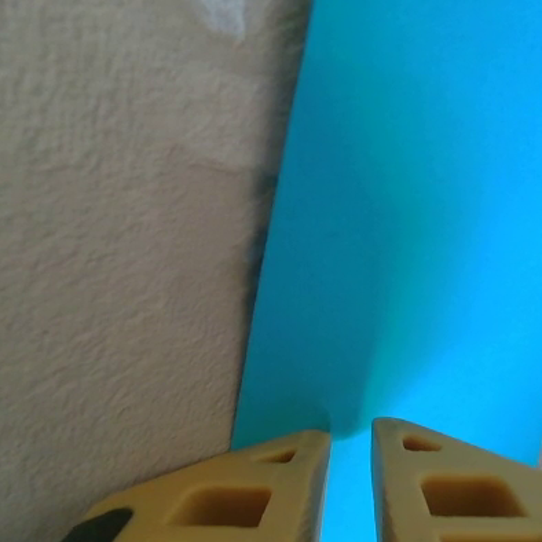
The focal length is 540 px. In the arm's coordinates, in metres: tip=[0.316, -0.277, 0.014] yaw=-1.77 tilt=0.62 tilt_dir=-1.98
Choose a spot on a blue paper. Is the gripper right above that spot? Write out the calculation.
Blue paper: pixel (479, 196)
Spot straight below the gripper: (330, 430)
Gap right in the picture ≈ 0.032 m
Gap up in the picture ≈ 0.036 m
Picture right, in the arm's axes = (cos(yaw), sin(yaw)) = (cos(-1.77), sin(-1.77)) = (-0.198, -0.980)
Picture up, in the arm's axes = (-sin(yaw), cos(yaw)) = (0.980, -0.198)
Move = gap right × picture right + gap up × picture up = 0.032 × (-0.198, -0.980) + 0.036 × (0.980, -0.198) = (0.029, -0.038) m
Goal = tip + move = (0.316, -0.277) + (0.029, -0.038) = (0.345, -0.315) m
Distance to move = √(0.029² + (-0.038)²) = 0.048 m
Lined up (within 0.02 m)? 0.048 ≥ 0.02, so no
